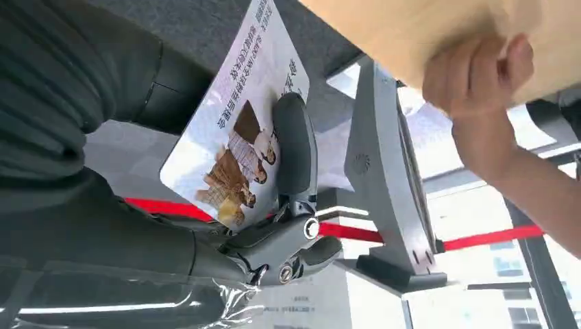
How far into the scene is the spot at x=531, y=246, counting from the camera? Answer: 250 cm
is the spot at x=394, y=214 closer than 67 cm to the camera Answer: No
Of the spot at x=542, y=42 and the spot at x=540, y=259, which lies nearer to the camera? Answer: The spot at x=542, y=42
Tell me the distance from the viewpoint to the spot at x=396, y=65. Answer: 36 cm
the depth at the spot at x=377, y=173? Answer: 123 cm
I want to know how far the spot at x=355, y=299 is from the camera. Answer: 292 cm
